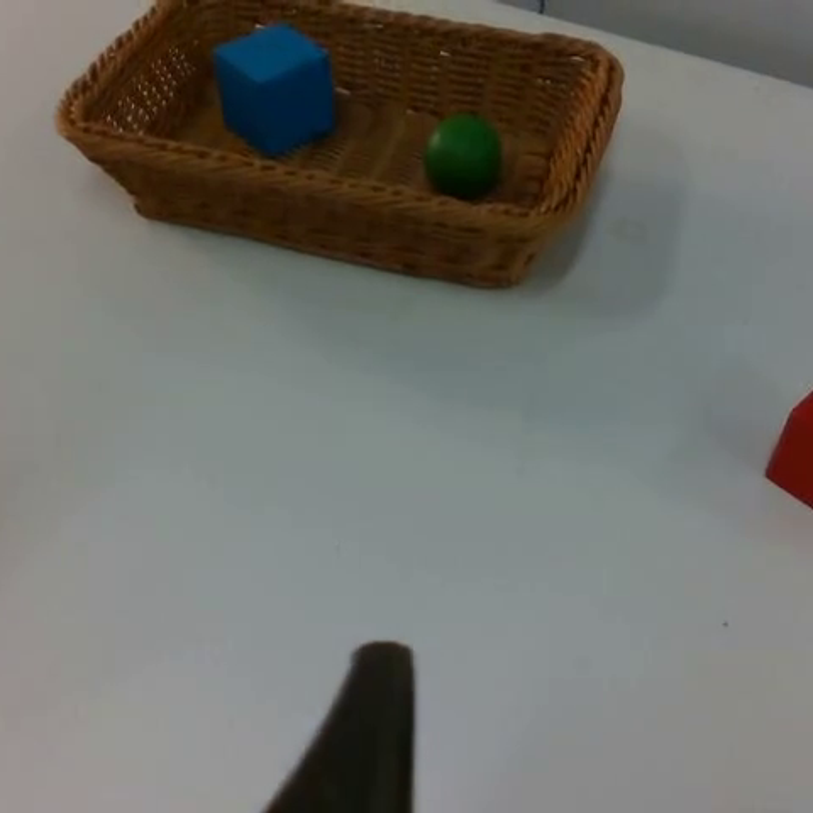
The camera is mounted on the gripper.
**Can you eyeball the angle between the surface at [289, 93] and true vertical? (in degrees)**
0°

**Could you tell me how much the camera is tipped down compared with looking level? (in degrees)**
48°

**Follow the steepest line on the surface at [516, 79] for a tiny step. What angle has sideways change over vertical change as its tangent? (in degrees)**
19°

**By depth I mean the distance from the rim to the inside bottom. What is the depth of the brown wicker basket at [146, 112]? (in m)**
0.06 m

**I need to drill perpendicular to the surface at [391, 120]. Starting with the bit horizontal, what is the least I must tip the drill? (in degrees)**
89°

